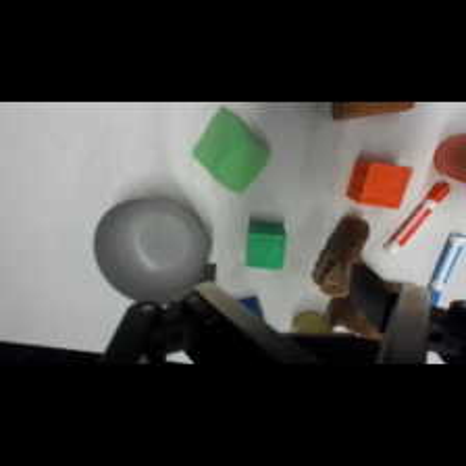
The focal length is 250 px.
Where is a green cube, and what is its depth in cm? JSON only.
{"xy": [227, 148], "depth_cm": 33.8}
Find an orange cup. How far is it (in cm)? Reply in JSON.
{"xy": [450, 157], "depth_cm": 32.5}
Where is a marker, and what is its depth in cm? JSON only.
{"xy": [439, 192], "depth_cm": 36.4}
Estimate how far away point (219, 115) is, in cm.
35.5
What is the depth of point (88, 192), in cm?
42.4
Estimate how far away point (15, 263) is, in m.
0.482
